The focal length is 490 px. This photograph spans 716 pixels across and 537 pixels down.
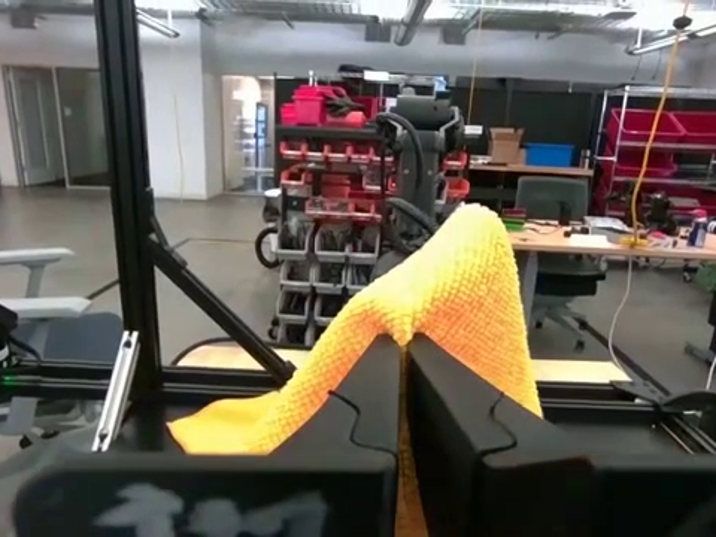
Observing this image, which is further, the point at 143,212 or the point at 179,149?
the point at 179,149

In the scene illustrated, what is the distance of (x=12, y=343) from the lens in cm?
69.4

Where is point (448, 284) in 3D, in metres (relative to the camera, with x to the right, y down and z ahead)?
(0.021, 0.004, 0.111)

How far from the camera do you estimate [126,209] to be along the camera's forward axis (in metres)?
0.577

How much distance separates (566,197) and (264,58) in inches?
128.27

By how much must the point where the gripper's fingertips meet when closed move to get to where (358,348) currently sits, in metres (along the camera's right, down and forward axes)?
(-0.009, -0.002, -0.008)

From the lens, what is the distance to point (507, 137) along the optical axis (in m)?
3.759

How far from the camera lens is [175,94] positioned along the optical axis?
15.430 ft

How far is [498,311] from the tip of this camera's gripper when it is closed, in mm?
27

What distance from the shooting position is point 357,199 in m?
2.174

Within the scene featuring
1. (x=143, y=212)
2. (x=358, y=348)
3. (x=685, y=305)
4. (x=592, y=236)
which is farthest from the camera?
(x=685, y=305)

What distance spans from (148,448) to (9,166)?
552.2 cm

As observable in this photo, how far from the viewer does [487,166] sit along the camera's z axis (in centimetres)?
364.7

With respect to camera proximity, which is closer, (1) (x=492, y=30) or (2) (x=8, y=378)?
(2) (x=8, y=378)

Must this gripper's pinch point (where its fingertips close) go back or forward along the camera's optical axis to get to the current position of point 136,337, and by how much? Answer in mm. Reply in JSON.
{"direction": "forward", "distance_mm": 511}

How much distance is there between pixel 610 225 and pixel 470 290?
2516 millimetres

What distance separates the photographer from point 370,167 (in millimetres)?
2117

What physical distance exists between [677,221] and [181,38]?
174.36 inches

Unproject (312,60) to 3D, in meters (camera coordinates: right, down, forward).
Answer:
(-0.438, -1.989, 4.605)

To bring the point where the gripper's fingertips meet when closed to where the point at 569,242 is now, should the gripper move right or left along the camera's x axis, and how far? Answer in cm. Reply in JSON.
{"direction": "right", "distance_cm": 89.1}

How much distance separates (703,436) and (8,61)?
232.85 inches

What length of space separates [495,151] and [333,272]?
217.6 cm

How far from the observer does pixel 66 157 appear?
4.839 m

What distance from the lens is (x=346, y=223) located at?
85.30 inches

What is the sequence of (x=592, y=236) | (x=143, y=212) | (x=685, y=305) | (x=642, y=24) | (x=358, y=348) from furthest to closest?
(x=642, y=24), (x=685, y=305), (x=592, y=236), (x=143, y=212), (x=358, y=348)

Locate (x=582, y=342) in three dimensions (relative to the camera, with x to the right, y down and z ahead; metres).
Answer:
(1.265, 0.417, 2.722)

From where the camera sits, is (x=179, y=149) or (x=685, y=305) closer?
(x=685, y=305)
